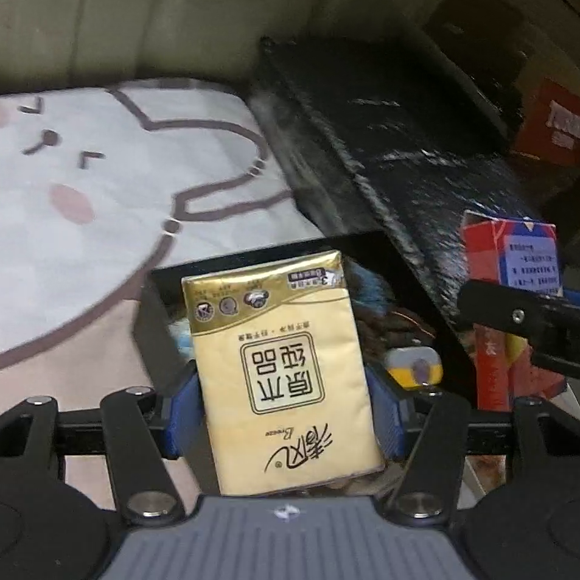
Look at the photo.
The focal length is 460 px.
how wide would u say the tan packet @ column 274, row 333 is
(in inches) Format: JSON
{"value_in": 1.9}

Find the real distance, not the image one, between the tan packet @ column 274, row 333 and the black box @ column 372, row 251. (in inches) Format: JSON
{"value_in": 9.4}

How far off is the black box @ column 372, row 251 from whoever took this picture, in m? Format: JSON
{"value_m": 0.360}

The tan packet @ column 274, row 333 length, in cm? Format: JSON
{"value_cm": 7.0}

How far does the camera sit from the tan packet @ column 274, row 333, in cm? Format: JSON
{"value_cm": 13.6}

